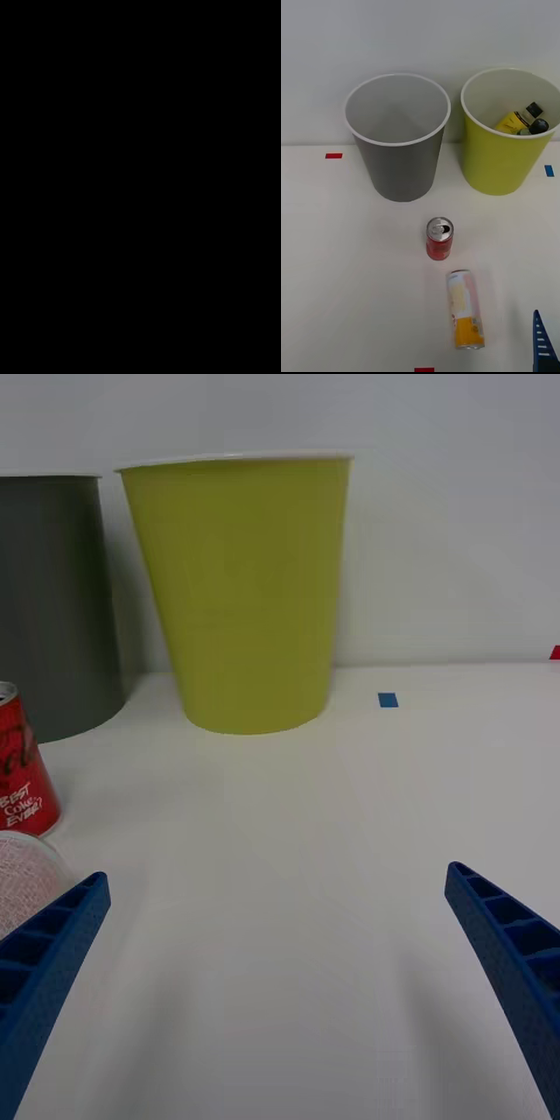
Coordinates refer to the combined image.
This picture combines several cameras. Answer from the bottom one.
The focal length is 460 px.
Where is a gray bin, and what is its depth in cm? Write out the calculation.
Location: (53, 603)
Opposite edges: (36, 476), (68, 735)
Size in pixels = √((68 - 36)² + (735 - 476)²) = 261 px
True size ≈ 22.6 cm
Depth = focal length · true size / size in pixels = 460 · 22.6 / 261 = 39.8 cm
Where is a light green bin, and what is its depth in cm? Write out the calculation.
Location: (244, 591)
Opposite edges: (234, 458), (242, 734)
Size in pixels = √((242 - 234)² + (734 - 458)²) = 276 px
True size ≈ 22.8 cm
Depth = focal length · true size / size in pixels = 460 · 22.8 / 276 = 38.0 cm
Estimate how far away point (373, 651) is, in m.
0.579
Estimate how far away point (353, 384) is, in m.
0.435
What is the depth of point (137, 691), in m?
0.553
